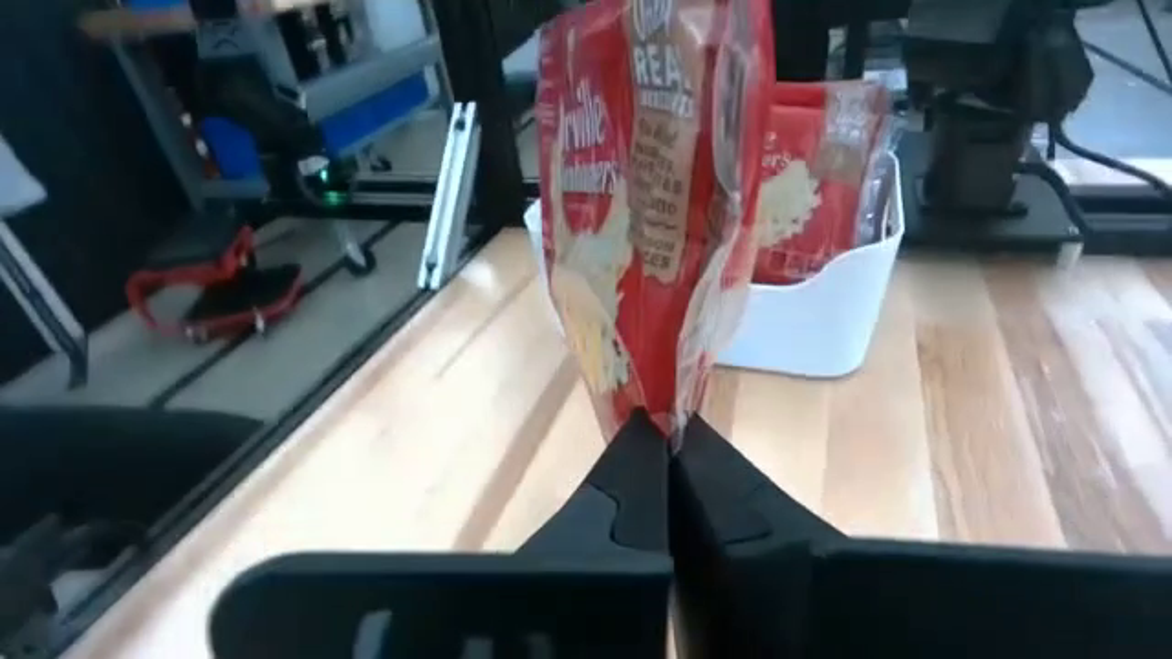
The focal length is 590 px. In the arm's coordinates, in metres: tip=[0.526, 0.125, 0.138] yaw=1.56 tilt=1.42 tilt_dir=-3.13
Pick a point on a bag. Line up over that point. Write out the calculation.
Bag: pixel (652, 202)
Spot straight below the gripper: (651, 433)
Error right in the image ~ 0.004 m
Error up in the image ~ 0.007 m
Image right, in the arm's axes = (cos(yaw), sin(yaw)) = (cos(1.56), sin(1.56)) = (0.011, 1.000)
Image up, in the arm's axes = (-sin(yaw), cos(yaw)) = (-1.000, 0.011)
Move = error right * image right + error up * image up = 0.004 * (0.011, 1.000) + 0.007 * (-1.000, 0.011) = (-0.007, 0.004) m
New position = tip + move = (0.526, 0.125) + (-0.007, 0.004) = (0.519, 0.129) m
Length of the move = sqrt((-0.007)**2 + 0.004**2) = 0.008 m
Already lined up (within 0.02 m)? 0.008 < 0.02, so yes
